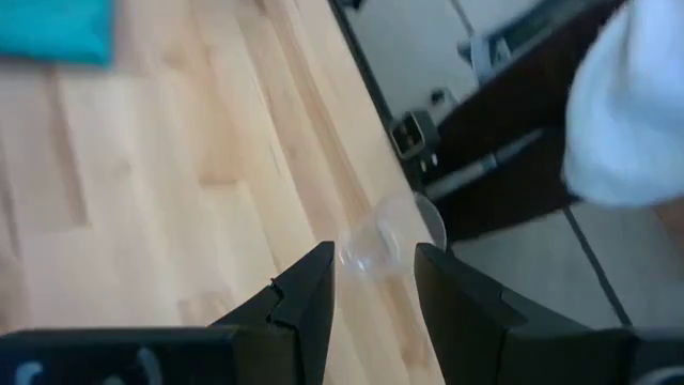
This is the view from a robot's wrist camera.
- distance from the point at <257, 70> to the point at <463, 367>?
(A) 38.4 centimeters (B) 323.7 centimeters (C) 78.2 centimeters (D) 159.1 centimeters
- (A) 38.4 centimeters
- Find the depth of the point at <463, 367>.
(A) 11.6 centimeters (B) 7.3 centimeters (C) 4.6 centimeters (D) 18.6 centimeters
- (B) 7.3 centimeters
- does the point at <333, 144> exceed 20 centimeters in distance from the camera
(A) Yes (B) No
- (A) Yes
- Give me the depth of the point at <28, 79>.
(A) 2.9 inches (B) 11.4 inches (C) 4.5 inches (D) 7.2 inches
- (B) 11.4 inches
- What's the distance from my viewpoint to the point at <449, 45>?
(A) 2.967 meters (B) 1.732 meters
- (B) 1.732 meters
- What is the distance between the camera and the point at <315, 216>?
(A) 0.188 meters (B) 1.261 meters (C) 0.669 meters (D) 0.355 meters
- (D) 0.355 meters
